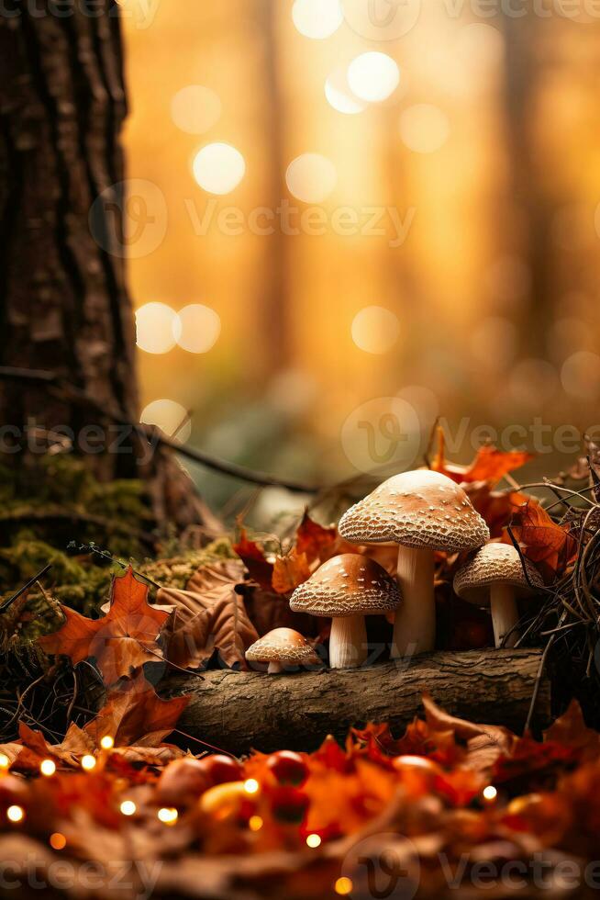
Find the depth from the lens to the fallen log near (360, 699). The camera is separated from the fallen log near (360, 699) by 66.6 centimeters.
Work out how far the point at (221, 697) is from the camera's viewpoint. The point at (221, 697) appears at a camera distance of 69.1 centimeters.
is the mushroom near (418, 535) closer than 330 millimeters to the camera no
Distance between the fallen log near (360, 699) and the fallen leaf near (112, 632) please Taking depth into account, the fallen log near (360, 699) and the fallen leaf near (112, 632) are 16.9 centimeters apart.
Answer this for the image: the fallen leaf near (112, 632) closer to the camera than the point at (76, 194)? yes
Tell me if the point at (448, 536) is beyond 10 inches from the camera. yes
